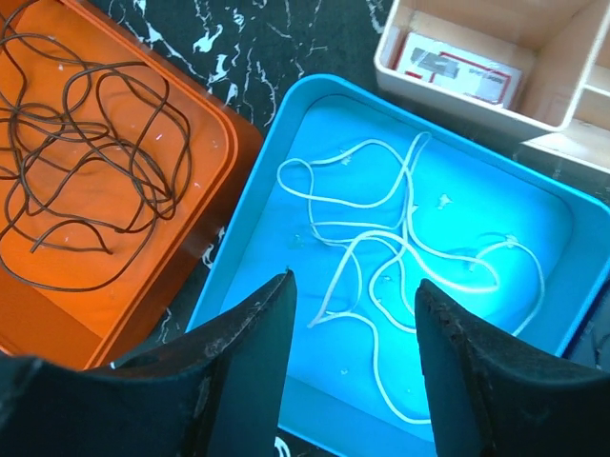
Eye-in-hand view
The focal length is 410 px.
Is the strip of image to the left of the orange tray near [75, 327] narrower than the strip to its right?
yes

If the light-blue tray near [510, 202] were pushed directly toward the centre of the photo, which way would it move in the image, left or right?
left

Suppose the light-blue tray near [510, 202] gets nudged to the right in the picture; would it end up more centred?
no

